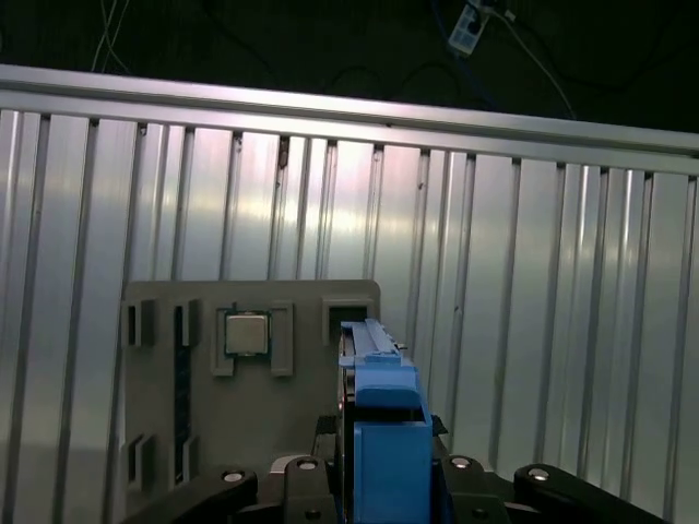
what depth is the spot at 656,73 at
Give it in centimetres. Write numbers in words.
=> One hundred twenty-six centimetres
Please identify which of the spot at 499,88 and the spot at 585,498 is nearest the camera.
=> The spot at 585,498
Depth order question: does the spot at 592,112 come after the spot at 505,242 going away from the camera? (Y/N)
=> Y
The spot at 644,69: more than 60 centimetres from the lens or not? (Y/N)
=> Y
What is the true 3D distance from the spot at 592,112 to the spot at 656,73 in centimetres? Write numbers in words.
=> Twenty-three centimetres
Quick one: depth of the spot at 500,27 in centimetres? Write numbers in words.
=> One hundred twenty-three centimetres
